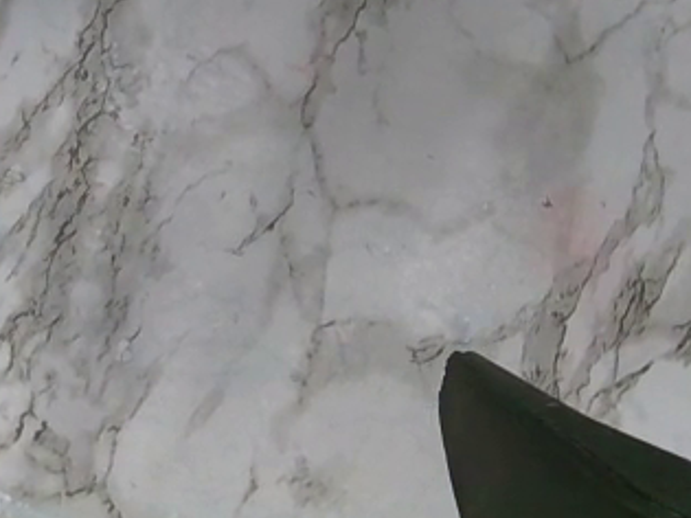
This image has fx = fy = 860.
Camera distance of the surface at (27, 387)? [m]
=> approx. 0.27 m
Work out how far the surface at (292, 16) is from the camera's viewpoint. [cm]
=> approx. 30 cm
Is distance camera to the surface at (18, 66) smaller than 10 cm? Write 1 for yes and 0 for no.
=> 0
